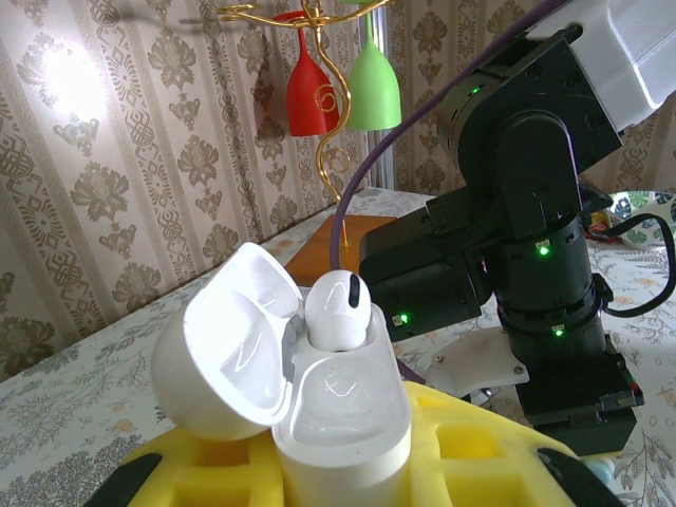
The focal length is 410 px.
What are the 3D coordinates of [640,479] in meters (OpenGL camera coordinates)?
(0.209, -0.157, -0.285)

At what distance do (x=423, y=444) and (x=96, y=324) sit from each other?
56.9 centimetres

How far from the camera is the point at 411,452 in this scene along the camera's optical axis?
6.5cm

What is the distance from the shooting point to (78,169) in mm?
477

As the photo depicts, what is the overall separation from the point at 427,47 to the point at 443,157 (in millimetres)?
210

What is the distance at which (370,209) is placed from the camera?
31.26 inches

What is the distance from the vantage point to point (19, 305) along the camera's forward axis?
0.458m

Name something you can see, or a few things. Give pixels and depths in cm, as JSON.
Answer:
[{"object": "white charging case", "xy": [343, 424], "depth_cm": 6.6}]

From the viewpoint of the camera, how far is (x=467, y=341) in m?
0.307

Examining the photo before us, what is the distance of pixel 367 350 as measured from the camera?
0.084 m

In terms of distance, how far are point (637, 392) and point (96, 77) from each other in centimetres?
58.8

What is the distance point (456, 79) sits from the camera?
0.215m

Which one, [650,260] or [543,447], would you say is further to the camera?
[650,260]

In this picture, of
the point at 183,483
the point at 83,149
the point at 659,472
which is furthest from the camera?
the point at 83,149

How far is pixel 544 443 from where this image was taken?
66 mm

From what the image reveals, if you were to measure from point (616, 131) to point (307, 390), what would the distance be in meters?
0.187

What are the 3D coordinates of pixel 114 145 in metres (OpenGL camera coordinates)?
(-0.280, 0.134, -0.502)

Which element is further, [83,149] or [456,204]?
[83,149]
